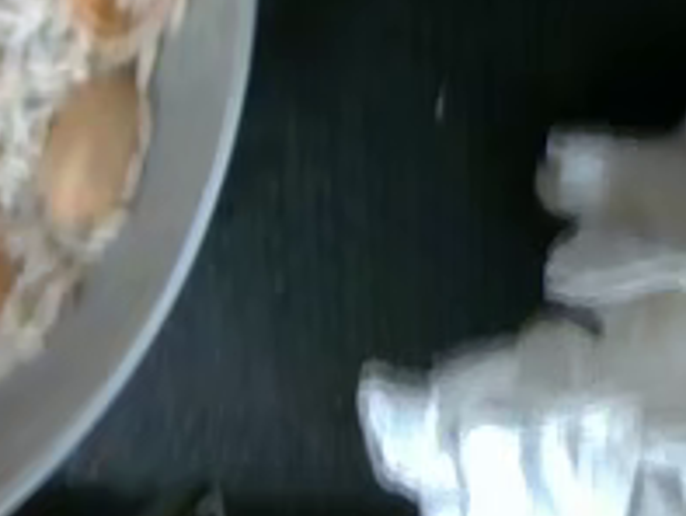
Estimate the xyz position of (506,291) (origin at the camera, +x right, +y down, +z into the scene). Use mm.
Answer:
(23, 5, 155)

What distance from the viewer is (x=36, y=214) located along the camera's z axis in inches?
5.66

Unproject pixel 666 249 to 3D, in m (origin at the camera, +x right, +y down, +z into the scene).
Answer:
(0.035, -0.001, 0.119)

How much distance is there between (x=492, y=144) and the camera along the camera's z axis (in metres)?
0.145

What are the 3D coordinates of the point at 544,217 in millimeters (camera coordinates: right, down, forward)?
(27, -5, 150)

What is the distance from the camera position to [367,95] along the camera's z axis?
141 mm

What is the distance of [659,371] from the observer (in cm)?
11.5

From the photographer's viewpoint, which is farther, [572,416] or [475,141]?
[475,141]

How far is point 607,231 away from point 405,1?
0.037 meters

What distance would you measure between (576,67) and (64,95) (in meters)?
0.060

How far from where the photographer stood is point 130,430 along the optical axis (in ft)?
0.534

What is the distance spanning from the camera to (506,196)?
0.148 m

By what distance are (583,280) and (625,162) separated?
0.072ft

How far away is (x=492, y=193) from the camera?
0.148 metres

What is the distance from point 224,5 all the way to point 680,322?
58 mm

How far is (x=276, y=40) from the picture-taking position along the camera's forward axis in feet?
0.451

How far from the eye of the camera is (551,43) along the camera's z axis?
139mm
